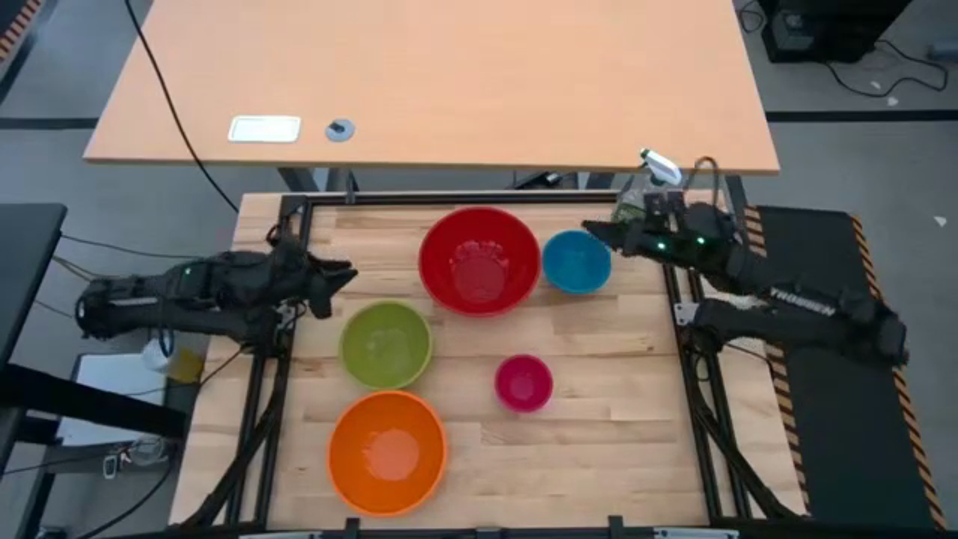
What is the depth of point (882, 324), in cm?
73.6
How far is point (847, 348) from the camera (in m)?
0.75
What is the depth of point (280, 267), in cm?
76.8
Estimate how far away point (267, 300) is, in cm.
76.3
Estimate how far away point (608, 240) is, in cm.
80.5
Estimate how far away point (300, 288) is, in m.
0.79
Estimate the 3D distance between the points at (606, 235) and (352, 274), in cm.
44.4
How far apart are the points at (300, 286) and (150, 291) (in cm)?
21.8
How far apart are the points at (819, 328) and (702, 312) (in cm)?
19.1
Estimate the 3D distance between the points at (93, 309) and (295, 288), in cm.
32.6
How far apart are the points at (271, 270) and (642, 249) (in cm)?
61.4
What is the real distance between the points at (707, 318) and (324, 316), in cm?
70.0
